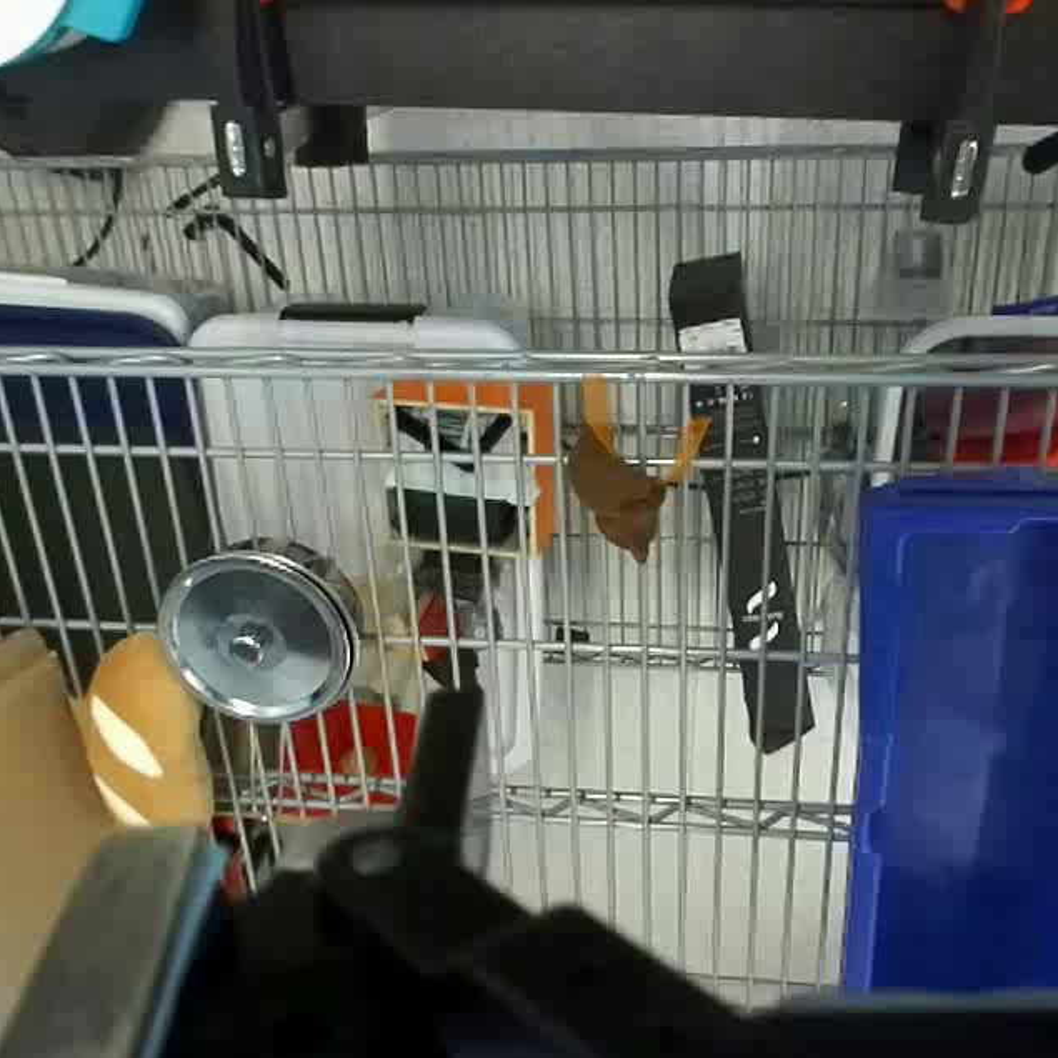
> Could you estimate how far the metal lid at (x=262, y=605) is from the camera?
597 millimetres
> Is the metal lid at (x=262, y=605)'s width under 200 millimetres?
Yes
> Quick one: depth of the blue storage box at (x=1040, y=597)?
540 millimetres
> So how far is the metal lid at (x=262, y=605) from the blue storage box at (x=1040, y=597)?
364 millimetres
